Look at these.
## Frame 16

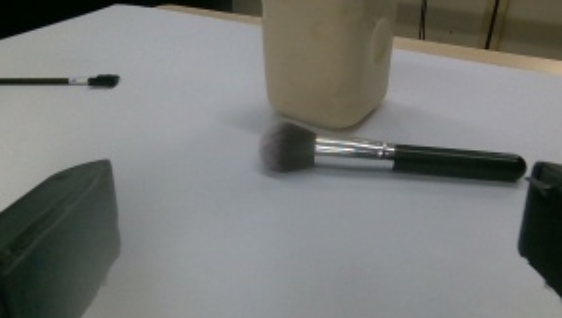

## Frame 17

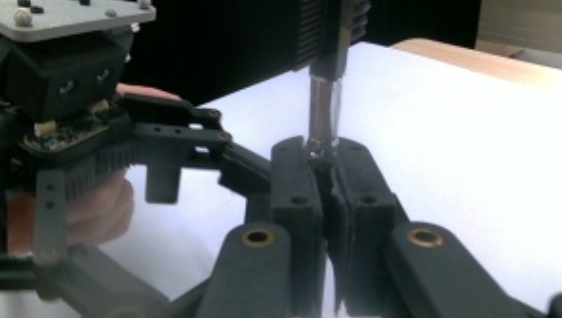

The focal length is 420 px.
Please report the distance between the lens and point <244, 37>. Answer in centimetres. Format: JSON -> {"value_cm": 112.7}
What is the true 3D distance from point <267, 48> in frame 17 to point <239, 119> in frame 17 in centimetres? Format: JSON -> {"value_cm": 75.0}
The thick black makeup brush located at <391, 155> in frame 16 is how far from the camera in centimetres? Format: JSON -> {"value_cm": 26.0}
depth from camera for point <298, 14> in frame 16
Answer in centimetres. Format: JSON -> {"value_cm": 27.2}
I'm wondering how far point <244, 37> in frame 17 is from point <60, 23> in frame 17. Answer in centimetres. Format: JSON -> {"value_cm": 100.9}
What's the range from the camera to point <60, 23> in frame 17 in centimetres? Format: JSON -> {"value_cm": 15.8}
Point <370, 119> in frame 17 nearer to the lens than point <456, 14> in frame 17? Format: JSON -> {"value": true}
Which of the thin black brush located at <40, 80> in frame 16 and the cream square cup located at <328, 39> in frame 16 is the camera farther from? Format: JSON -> {"value": "thin black brush"}
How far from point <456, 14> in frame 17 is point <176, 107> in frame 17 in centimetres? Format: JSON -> {"value_cm": 124.0}
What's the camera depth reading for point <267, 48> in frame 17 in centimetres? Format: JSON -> {"value_cm": 117.6}
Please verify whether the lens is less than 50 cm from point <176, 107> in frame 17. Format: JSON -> {"value": true}
